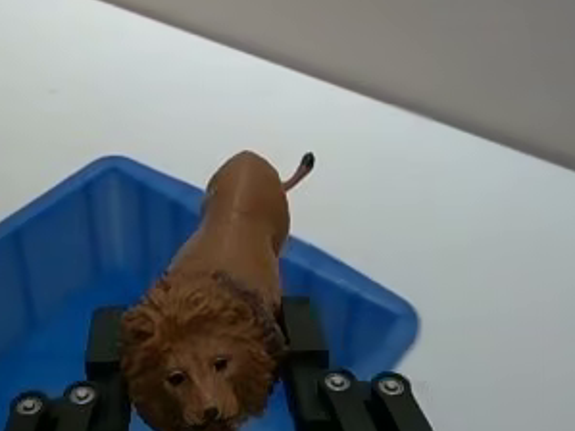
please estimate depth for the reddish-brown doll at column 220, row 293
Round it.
about 16cm
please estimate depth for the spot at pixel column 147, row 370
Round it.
about 15cm
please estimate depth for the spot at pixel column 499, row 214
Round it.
about 48cm
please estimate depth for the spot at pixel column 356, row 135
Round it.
about 54cm
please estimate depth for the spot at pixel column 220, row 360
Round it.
about 15cm
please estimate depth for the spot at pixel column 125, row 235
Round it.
about 40cm
